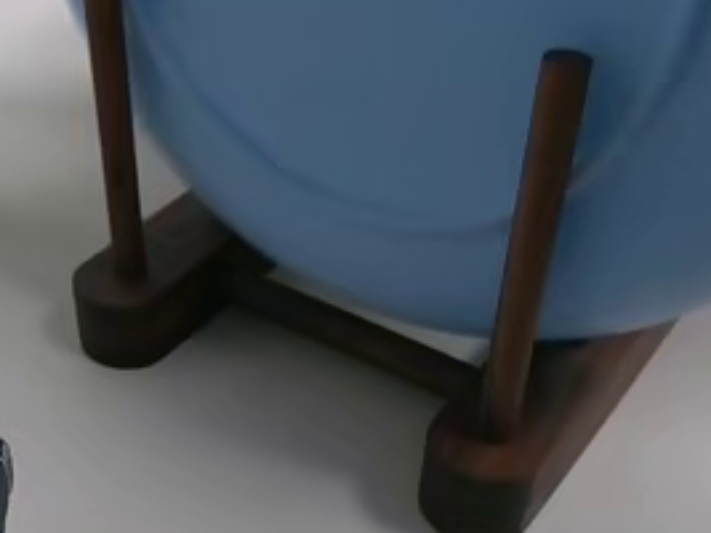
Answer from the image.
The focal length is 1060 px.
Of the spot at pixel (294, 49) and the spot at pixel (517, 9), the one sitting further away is the spot at pixel (294, 49).
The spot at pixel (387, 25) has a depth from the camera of 18.3cm.
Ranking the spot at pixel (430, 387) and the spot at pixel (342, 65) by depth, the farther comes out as the spot at pixel (430, 387).
